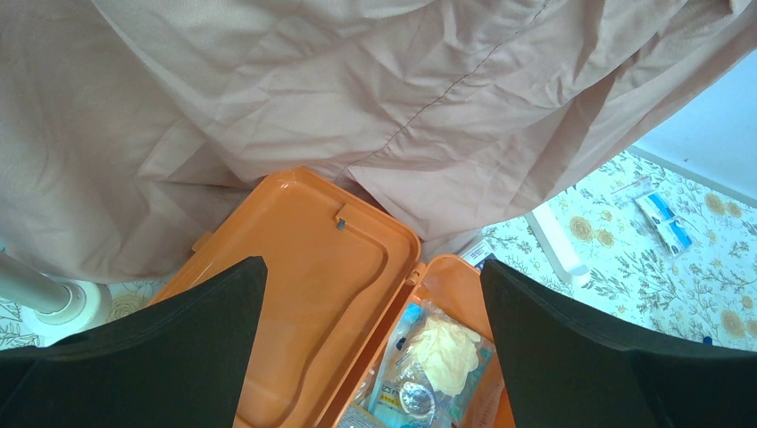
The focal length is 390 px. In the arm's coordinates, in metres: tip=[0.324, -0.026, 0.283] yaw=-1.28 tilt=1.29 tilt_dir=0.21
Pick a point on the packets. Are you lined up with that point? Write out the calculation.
Packets: pixel (437, 358)
Where the gripper would land if lowered vertically: (319, 327)
Offset right in the image ~ 0.131 m
Offset up in the image ~ -0.017 m
Image right, in the arm's axes = (cos(yaw), sin(yaw)) = (cos(-1.28), sin(-1.28)) = (0.287, -0.958)
Image up, in the arm's axes = (-sin(yaw), cos(yaw)) = (0.958, 0.287)
Move = offset right * image right + offset up * image up = 0.131 * (0.287, -0.958) + (-0.017) * (0.958, 0.287) = (0.021, -0.130) m
New position = tip + move = (0.324, -0.026) + (0.021, -0.130) = (0.345, -0.156) m
Distance to move = sqrt(0.021**2 + (-0.130)**2) = 0.132 m
Lined up (within 0.02 m)? 0.132 >= 0.02, so no
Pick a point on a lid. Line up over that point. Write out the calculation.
Lid: pixel (295, 295)
Where the gripper would land if lowered vertically: (319, 327)
Offset right in the image ~ -0.020 m
Offset up in the image ~ 0.027 m
Image right, in the arm's axes = (cos(yaw), sin(yaw)) = (cos(-1.28), sin(-1.28)) = (0.287, -0.958)
Image up, in the arm's axes = (-sin(yaw), cos(yaw)) = (0.958, 0.287)
Move = offset right * image right + offset up * image up = -0.020 * (0.287, -0.958) + 0.027 * (0.958, 0.287) = (0.020, 0.027) m
New position = tip + move = (0.324, -0.026) + (0.020, 0.027) = (0.344, 0.001) m
Distance to move = sqrt(0.020**2 + 0.027**2) = 0.034 m
Already lined up (within 0.02 m)? 0.034 >= 0.02, so no
